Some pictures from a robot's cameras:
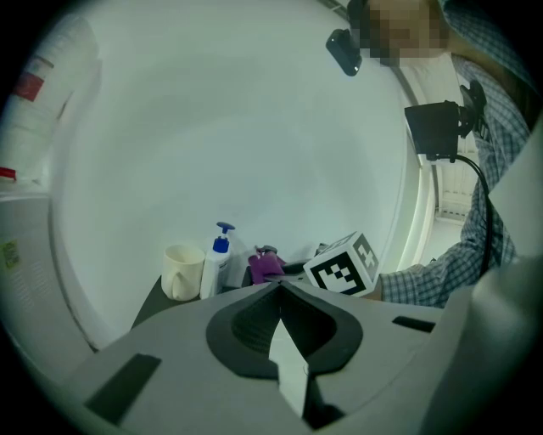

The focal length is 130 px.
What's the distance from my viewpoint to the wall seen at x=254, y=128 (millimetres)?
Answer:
approx. 275 mm
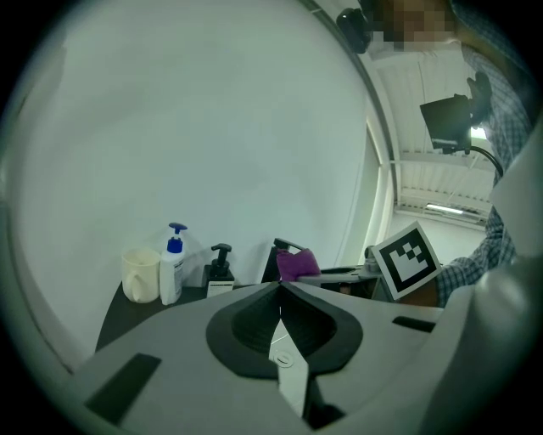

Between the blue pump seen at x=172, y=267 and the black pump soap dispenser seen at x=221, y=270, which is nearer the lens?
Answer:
the blue pump
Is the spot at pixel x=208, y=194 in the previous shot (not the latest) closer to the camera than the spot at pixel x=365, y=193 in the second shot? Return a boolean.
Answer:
true
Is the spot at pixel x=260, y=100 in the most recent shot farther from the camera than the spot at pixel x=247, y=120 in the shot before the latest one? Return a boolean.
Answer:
true
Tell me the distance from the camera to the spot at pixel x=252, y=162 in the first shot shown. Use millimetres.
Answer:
approx. 291 mm
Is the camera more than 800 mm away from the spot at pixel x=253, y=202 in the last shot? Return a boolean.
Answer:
false
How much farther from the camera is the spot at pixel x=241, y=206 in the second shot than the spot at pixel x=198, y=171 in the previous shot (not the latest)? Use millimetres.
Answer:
112 mm
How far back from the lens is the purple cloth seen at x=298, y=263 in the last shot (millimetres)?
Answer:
approx. 204 mm
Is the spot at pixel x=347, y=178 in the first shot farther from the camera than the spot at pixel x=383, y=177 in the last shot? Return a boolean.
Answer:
false
